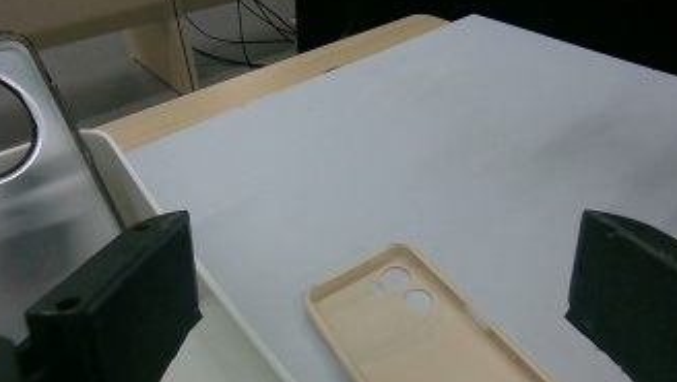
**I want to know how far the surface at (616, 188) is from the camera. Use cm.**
35.1 centimetres

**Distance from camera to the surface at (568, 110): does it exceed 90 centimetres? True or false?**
false

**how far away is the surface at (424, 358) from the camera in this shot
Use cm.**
23.9 centimetres

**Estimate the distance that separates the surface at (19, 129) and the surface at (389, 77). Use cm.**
170.8 centimetres

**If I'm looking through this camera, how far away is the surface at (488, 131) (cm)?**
41.7 centimetres

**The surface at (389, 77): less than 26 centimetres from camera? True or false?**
false

